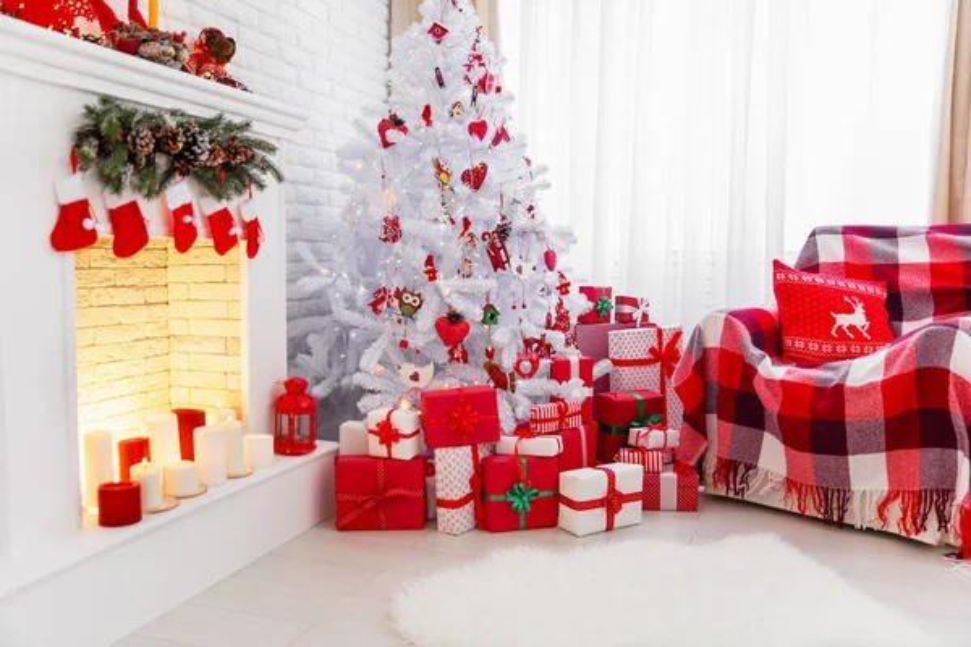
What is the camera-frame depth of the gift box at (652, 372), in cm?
287.1
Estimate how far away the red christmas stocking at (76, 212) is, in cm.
158.8
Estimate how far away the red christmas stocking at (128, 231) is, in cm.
172.9
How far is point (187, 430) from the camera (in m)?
2.202
